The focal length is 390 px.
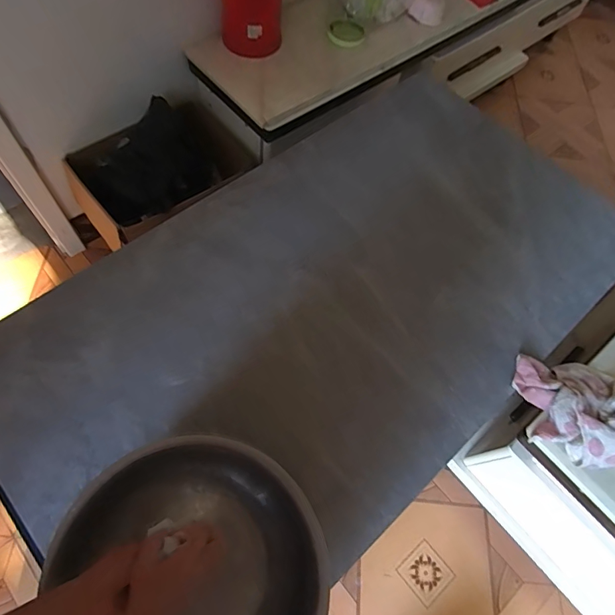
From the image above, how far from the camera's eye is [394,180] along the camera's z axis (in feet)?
3.247

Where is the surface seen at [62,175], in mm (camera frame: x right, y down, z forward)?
(-735, -387, 1181)

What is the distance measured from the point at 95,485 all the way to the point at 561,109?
2522 millimetres

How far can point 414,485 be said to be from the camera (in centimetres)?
68.4

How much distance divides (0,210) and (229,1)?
3.481 ft

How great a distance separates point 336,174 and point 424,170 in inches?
8.41

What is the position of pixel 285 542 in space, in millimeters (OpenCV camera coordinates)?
(-34, 362, 570)

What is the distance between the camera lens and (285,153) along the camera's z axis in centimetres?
104.3

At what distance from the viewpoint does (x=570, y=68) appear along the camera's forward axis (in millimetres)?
2246

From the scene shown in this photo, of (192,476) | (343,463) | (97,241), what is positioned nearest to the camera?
(192,476)

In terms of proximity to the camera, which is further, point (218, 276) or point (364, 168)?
point (364, 168)

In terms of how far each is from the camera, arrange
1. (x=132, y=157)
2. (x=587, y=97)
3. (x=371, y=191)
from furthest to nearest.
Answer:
(x=587, y=97) → (x=132, y=157) → (x=371, y=191)

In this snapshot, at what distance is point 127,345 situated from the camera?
758 mm

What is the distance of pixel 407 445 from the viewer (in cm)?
71.3

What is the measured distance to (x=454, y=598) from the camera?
97.1 cm

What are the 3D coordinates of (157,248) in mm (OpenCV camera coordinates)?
(-330, -124, 859)

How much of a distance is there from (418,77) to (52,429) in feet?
4.155

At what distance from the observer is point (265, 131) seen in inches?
42.37

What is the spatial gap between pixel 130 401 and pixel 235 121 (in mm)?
943

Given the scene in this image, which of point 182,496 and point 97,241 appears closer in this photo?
point 182,496

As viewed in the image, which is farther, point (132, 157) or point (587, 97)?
point (587, 97)

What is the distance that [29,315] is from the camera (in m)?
0.762

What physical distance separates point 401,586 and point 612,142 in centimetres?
216.2
